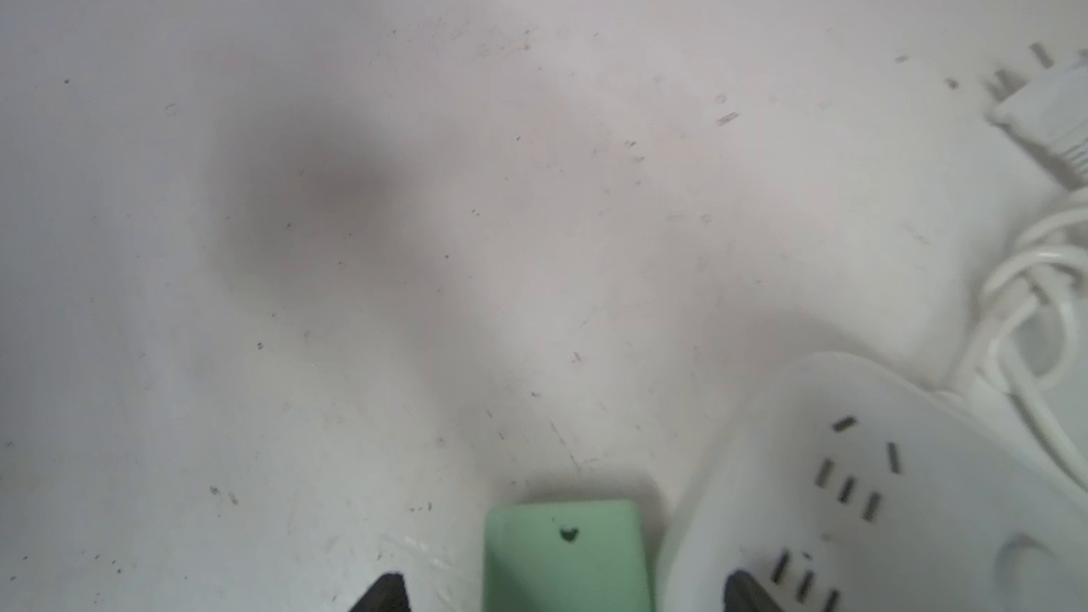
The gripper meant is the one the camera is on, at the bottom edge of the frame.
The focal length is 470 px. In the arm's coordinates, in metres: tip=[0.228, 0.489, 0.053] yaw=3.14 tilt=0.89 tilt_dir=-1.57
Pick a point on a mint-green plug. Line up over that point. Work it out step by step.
Mint-green plug: at (569, 611)
Where the gripper would land: (561, 587)
Error right in the image: about 0.002 m
Error up in the image: about -0.004 m
Image right, in the arm's axes = (cos(yaw), sin(yaw)) = (cos(3.14), sin(3.14)) = (-1.000, 0.002)
Image up, in the arm's axes = (-sin(yaw), cos(yaw)) = (-0.002, -1.000)
Move = error right * image right + error up * image up = 0.002 * (-1.000, 0.002) + (-0.004) * (-0.002, -1.000) = (-0.002, 0.004) m
Goal = tip + move = (0.228, 0.489) + (-0.002, 0.004) = (0.226, 0.493) m
Length of the move = sqrt((-0.002)^2 + 0.004^2) = 0.004 m
Already lined up (within 0.02 m)? 0.004 < 0.02, so yes
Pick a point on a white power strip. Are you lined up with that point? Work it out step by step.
White power strip: at (913, 568)
Where the gripper would land: (561, 587)
Error right in the image: about 0.083 m
Error up in the image: about 0.003 m
Image right, in the arm's axes = (cos(yaw), sin(yaw)) = (cos(3.14), sin(3.14)) = (-1.000, 0.002)
Image up, in the arm's axes = (-sin(yaw), cos(yaw)) = (-0.002, -1.000)
Move = error right * image right + error up * image up = 0.083 * (-1.000, 0.002) + 0.003 * (-0.002, -1.000) = (-0.083, -0.003) m
Goal = tip + move = (0.228, 0.489) + (-0.083, -0.003) = (0.145, 0.486) m
Length of the move = sqrt((-0.083)^2 + (-0.003)^2) = 0.083 m
Lined up (within 0.02 m)? 0.083 >= 0.02, so no
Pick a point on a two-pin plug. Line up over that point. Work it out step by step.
Two-pin plug: at (1057, 105)
Where the gripper would land: (561, 587)
Error right in the image: about 0.192 m
Error up in the image: about 0.152 m
Image right, in the arm's axes = (cos(yaw), sin(yaw)) = (cos(3.14), sin(3.14)) = (-1.000, 0.002)
Image up, in the arm's axes = (-sin(yaw), cos(yaw)) = (-0.002, -1.000)
Move = error right * image right + error up * image up = 0.192 * (-1.000, 0.002) + 0.152 * (-0.002, -1.000) = (-0.192, -0.152) m
Goal = tip + move = (0.228, 0.489) + (-0.192, -0.152) = (0.036, 0.337) m
Length of the move = sqrt((-0.192)^2 + (-0.152)^2) = 0.245 m
Already lined up (within 0.02 m)? 0.245 >= 0.02, so no
